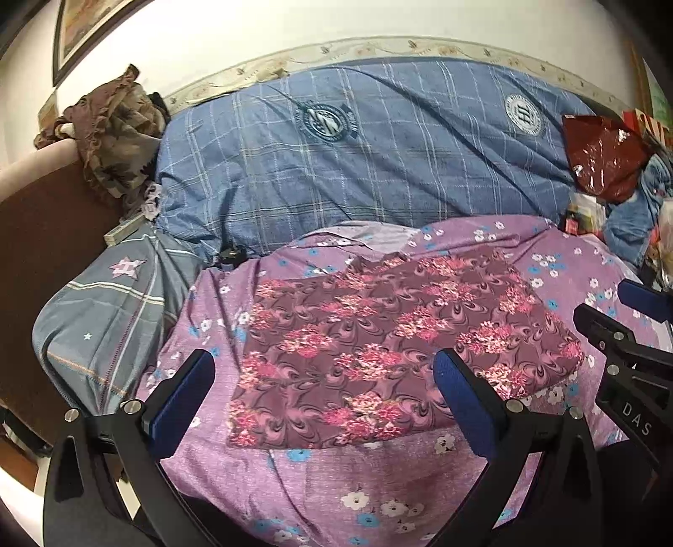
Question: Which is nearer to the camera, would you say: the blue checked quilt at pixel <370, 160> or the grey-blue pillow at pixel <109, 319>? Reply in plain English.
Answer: Of the blue checked quilt at pixel <370, 160> and the grey-blue pillow at pixel <109, 319>, nearest the camera position is the grey-blue pillow.

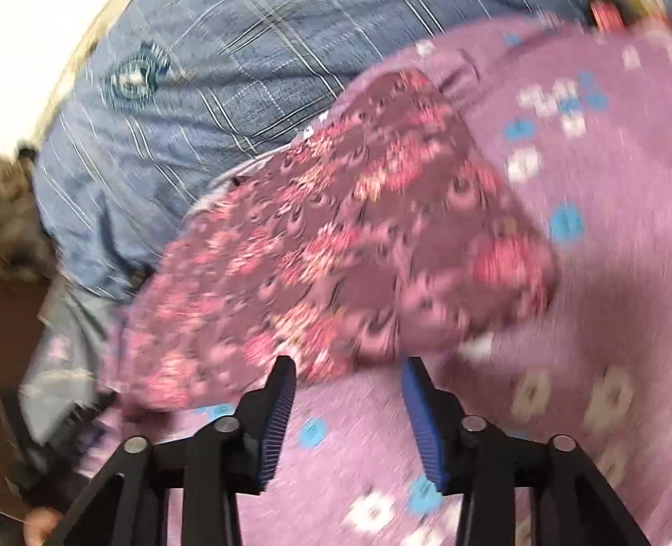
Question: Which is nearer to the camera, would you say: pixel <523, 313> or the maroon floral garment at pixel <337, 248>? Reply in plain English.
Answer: Of pixel <523, 313> and the maroon floral garment at pixel <337, 248>, nearest the camera position is pixel <523, 313>.

